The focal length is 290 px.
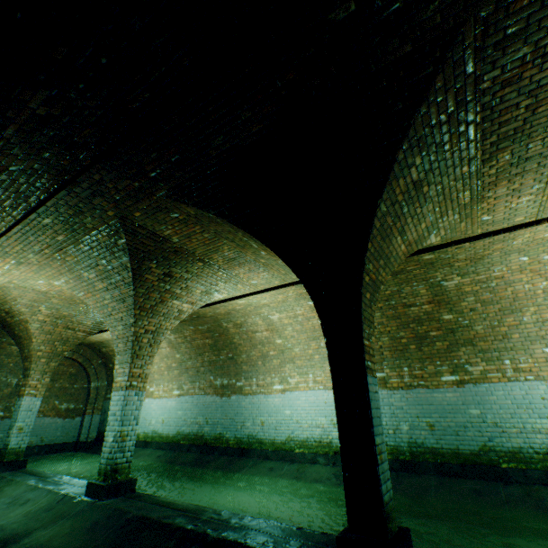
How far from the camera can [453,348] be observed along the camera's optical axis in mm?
7258

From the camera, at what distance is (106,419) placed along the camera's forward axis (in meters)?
14.0

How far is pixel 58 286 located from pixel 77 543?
18.4 ft

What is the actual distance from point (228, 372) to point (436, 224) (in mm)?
8810

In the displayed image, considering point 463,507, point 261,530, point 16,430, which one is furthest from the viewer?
point 16,430

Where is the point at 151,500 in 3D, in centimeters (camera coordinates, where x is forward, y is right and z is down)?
(513, -216, 399)

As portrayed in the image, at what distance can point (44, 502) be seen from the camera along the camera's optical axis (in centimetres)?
556

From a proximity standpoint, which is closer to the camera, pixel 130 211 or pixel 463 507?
pixel 130 211

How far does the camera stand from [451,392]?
23.2 ft

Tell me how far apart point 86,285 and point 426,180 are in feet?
22.8

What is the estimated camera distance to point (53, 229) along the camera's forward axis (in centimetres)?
489

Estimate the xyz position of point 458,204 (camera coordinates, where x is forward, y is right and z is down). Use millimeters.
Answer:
(4519, 2900, -1091)

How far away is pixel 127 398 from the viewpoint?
5.99m

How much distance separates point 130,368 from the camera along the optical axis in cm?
614

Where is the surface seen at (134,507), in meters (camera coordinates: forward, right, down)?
(4.82, -2.31, 3.85)

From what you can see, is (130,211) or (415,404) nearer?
(130,211)

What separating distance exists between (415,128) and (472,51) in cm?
72

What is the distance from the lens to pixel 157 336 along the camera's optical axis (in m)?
6.72

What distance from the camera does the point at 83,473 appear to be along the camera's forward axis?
9.67 m

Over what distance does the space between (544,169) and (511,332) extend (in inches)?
169

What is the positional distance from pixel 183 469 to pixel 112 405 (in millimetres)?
4822

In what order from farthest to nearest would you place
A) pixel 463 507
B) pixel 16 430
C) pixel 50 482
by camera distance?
1. pixel 16 430
2. pixel 50 482
3. pixel 463 507

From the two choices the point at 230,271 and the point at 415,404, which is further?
the point at 415,404
